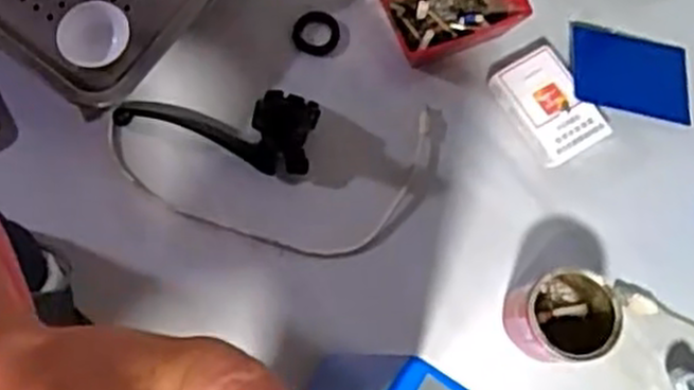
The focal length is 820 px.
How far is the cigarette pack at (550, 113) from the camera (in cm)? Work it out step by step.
Opposite edges: (515, 58), (583, 152)
Real size ≈ 9.4 cm
Apparent size = √((583 - 515)² + (152 - 58)²) = 116 px
Distance from the camera = focal length × real size / apparent size = 820 × 9.4 / 116 = 66.4 cm
